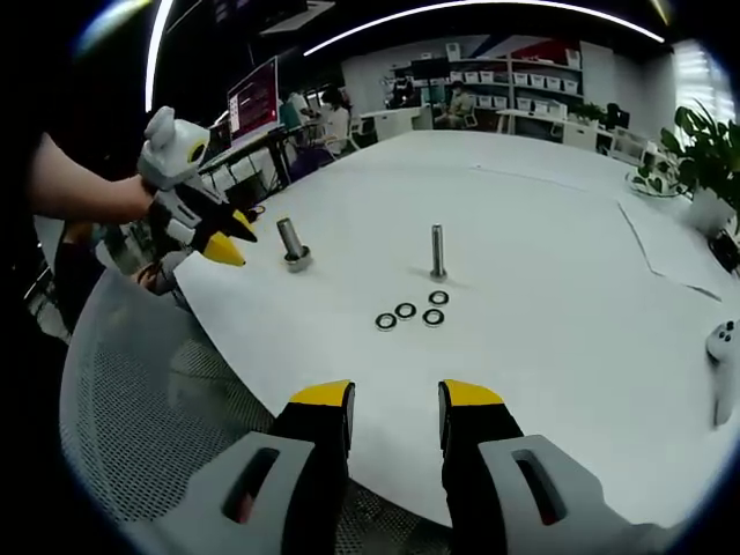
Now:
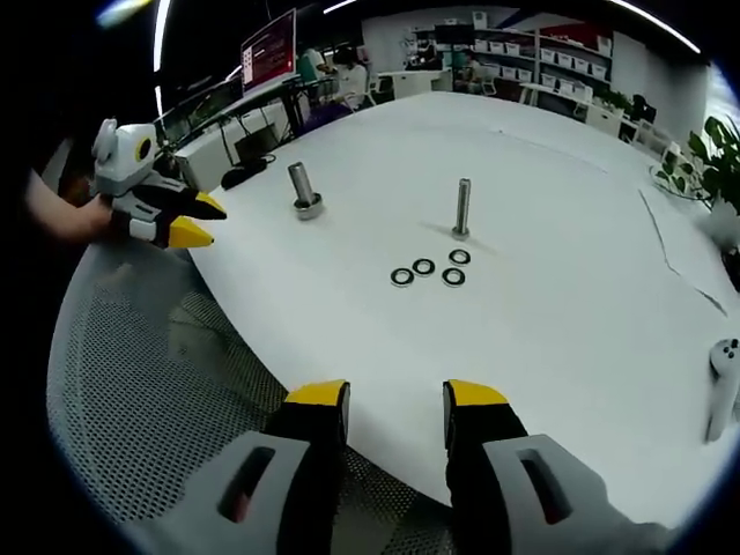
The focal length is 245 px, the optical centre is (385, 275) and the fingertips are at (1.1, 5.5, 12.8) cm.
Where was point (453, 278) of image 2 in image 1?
[433, 319]
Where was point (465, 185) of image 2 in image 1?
[437, 231]
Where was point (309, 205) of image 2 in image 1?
[298, 258]
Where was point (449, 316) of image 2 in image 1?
[431, 353]
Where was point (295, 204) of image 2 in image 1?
[285, 257]
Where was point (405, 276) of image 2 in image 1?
[388, 321]
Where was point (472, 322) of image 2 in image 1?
[453, 356]
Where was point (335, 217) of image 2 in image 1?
[323, 268]
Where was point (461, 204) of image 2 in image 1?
[436, 248]
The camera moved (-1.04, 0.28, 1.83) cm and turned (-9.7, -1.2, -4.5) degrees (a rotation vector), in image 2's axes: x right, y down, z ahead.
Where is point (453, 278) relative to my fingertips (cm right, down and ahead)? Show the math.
Same point in image 1: (433, 319)
Lens distortion: small
With the camera's turn undone = (433, 319) rotated by (9.7, 1.2, 4.5) degrees = (436, 281)
Shift in x = 436 - 453 = -17 px
Pixels from centre = 436 - 385 = 51 px
Depth = (focal length * move right - pixels from centre * move ahead) / shift = (245 * (-1.04) - 51 * 1.83) / (-17) = (-254.8 - 93.33) / (-17) = -348.13 / (-17) = 20.5 cm
Right of the camera ~ 5.9 cm
Down from the camera ~ 0.2 cm
From the fingertips = (right, down, depth) - fingertips = (5.9, 0.2, 20.5) - (1.1, 5.5, 12.8) = (4.8, -5.3, 7.7) cm
Between the fingers? no
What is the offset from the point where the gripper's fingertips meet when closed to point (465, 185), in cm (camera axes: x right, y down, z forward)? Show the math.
Same point in image 1: (437, 231)
Lens distortion: too large to triangulate
Depth by eye ~ 18.4 cm
Right of the camera ~ 6.6 cm
Down from the camera ~ -7.4 cm
From the fingertips = (right, down, depth) - fingertips = (6.6, -7.4, 18.4) - (1.1, 5.5, 12.8) = (5.5, -12.9, 5.6) cm
Between the fingers? no
